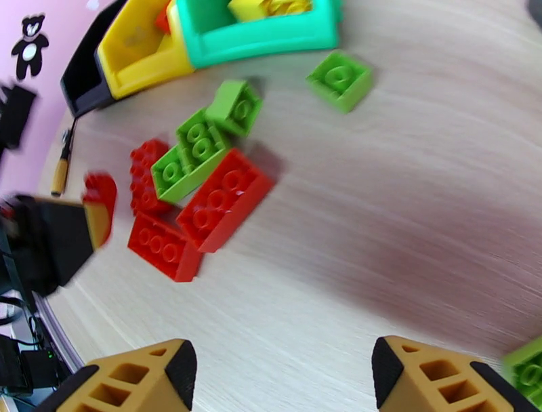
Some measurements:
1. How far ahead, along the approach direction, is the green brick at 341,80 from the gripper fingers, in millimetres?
126
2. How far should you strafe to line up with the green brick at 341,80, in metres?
right by 0.04
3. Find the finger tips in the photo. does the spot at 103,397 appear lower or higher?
lower
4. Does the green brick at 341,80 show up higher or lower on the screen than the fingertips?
higher
